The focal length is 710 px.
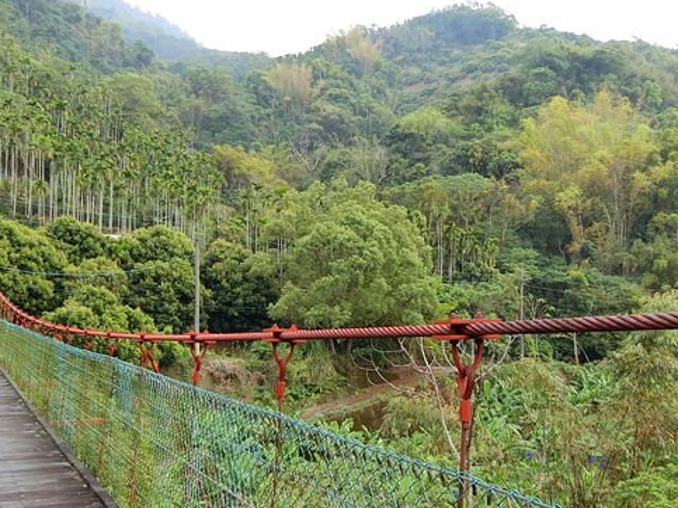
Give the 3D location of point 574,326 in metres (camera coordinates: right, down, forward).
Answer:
(0.41, 0.12, 1.19)

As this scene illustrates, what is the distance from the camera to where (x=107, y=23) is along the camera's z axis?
65.1 m

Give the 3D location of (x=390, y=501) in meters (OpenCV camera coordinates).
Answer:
(0.12, 0.55, 1.53)

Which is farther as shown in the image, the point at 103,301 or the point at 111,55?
the point at 111,55

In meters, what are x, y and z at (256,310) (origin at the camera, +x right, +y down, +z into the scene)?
(-2.38, 1.75, 21.66)

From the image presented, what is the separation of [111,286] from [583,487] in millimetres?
17328

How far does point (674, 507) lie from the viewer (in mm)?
4623

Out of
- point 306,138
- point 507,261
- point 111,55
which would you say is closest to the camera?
point 507,261

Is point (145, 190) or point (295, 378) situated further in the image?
point (145, 190)

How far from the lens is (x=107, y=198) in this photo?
32.1 metres

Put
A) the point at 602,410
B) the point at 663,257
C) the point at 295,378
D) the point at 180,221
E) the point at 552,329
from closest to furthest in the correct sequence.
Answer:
the point at 552,329 < the point at 602,410 < the point at 295,378 < the point at 663,257 < the point at 180,221

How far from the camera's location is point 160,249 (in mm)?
22543

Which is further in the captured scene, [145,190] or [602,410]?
[145,190]

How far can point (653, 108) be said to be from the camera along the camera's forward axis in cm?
3851

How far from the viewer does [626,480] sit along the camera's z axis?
19.1ft

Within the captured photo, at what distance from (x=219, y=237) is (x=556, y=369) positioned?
64.8 ft

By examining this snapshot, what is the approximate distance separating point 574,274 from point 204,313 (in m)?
11.5

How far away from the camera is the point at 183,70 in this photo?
205 ft

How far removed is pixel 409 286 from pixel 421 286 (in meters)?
0.33

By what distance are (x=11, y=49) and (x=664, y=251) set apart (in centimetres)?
3607

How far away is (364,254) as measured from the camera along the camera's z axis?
17972mm

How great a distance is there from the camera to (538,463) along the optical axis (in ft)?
20.5

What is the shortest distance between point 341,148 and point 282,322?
73.1 ft
